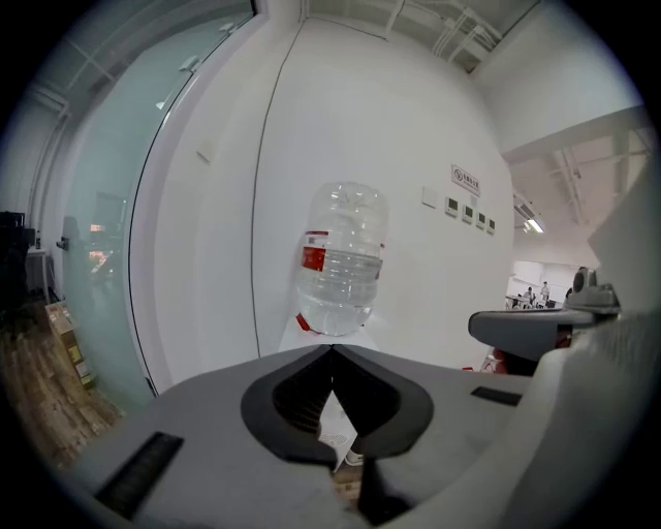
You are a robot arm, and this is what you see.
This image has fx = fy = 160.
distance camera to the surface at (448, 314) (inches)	30.1
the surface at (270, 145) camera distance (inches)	21.4
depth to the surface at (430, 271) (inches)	28.2
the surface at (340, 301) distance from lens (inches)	15.9
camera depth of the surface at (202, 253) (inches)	21.6
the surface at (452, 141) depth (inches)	26.4
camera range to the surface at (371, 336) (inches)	27.7
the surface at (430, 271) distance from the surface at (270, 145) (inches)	37.6
